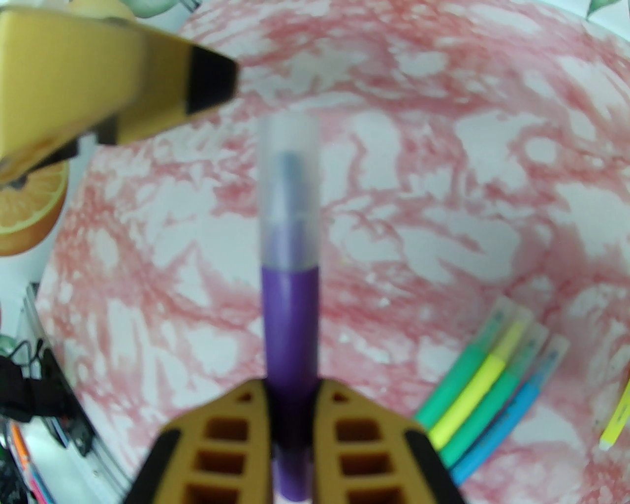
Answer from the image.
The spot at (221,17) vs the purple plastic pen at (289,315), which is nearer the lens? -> The purple plastic pen at (289,315).
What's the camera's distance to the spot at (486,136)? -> Approx. 209 mm.
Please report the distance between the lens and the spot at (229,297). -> Approx. 268 mm.
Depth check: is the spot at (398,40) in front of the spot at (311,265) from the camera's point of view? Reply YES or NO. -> NO.
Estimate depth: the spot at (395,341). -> Approx. 200 mm.
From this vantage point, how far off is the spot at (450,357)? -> Approx. 181 mm.
